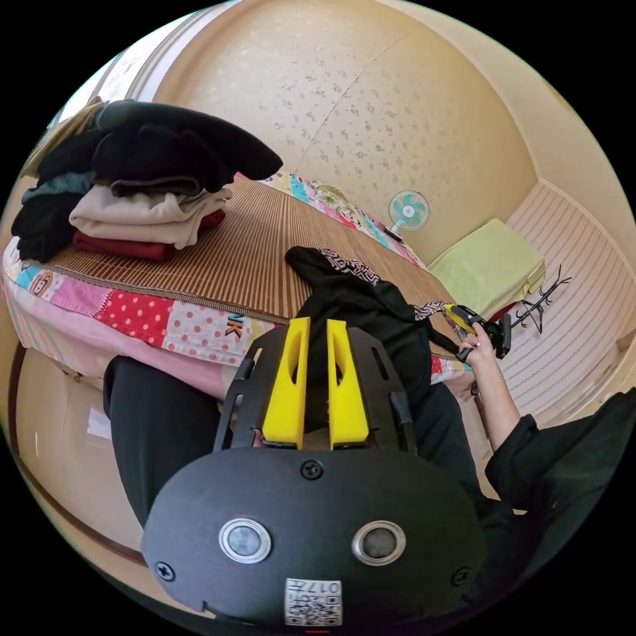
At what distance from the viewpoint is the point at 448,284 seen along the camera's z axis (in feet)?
5.994

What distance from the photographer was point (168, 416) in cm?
13.2

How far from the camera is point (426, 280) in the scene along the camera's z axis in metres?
1.013

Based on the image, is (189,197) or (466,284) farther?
(466,284)

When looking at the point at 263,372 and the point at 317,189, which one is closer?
the point at 263,372

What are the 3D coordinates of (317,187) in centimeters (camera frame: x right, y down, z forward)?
(-2.6, -99.6, 115.0)

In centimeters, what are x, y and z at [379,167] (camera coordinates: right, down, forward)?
(47.8, -128.3, 115.9)

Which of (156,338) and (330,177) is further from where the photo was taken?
(330,177)

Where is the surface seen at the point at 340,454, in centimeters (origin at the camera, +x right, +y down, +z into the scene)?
(0.6, 4.0, 5.0)

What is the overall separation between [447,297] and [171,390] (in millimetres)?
1351

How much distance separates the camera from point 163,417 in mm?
128

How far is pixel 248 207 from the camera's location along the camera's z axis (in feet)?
1.522

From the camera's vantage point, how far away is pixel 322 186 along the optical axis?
114.6 cm

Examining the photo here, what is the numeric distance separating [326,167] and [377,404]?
64.85 inches

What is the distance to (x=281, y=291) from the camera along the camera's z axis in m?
0.308

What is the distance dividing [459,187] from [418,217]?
797 millimetres

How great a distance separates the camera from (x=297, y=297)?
1.045 feet

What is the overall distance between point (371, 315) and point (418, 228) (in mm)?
1388

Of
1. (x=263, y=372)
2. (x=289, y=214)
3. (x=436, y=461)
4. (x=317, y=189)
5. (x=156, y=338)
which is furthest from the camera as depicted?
(x=317, y=189)

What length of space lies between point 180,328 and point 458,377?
29.36 inches

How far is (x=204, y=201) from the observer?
9.04 inches

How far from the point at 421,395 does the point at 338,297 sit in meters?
0.298

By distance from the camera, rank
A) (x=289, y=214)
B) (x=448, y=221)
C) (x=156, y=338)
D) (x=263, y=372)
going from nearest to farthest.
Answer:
(x=263, y=372)
(x=156, y=338)
(x=289, y=214)
(x=448, y=221)
